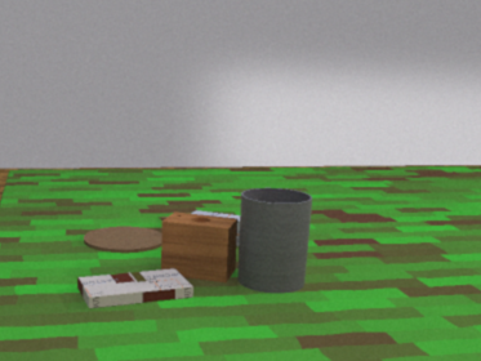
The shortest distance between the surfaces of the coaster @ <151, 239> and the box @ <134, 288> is 0.09 metres.
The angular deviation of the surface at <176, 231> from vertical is 0°.
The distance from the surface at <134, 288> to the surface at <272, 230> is 0.13 metres.
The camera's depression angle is 11°.
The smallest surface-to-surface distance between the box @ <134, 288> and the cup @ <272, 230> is 0.05 metres.
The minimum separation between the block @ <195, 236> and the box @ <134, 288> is 0.01 metres.
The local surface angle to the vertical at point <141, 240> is 90°.
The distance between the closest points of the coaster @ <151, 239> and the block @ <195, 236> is 0.05 metres.
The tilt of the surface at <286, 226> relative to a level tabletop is 90°.
